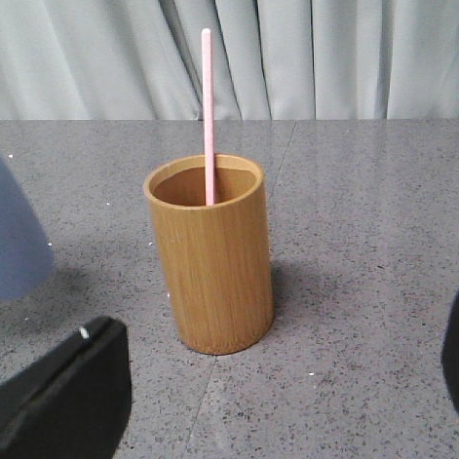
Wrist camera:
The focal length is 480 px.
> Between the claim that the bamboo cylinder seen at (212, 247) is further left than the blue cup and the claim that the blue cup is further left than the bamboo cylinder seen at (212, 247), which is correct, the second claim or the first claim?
the second claim
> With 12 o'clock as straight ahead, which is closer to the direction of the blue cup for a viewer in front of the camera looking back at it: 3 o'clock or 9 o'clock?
3 o'clock
